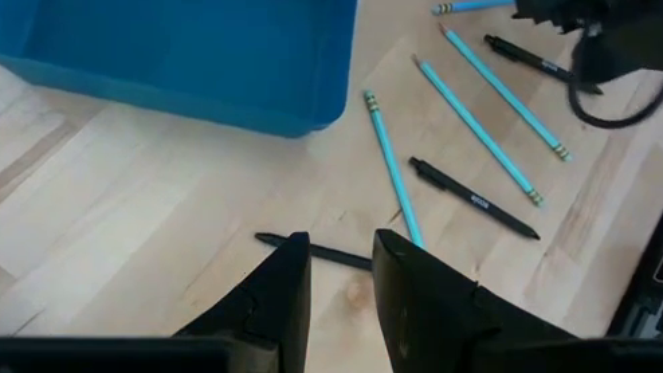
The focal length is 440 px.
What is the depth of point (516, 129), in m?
0.428
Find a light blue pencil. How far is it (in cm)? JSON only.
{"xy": [391, 163], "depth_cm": 38.4}
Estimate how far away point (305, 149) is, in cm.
37.2
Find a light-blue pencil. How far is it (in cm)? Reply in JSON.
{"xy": [447, 31], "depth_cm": 42.9}
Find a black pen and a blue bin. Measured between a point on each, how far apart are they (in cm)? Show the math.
Black pen: pixel (430, 173), depth ≈ 38.8 cm
Blue bin: pixel (188, 23), depth ≈ 37.0 cm
Offset across the image ≈ 24.7 cm
Depth offset = 38.8 - 37.0 = 1.8 cm
Total distance = √(offset across the image² + depth offset²) = √(24.7² + 1.8²) = 24.8 cm
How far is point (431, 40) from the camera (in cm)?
42.5
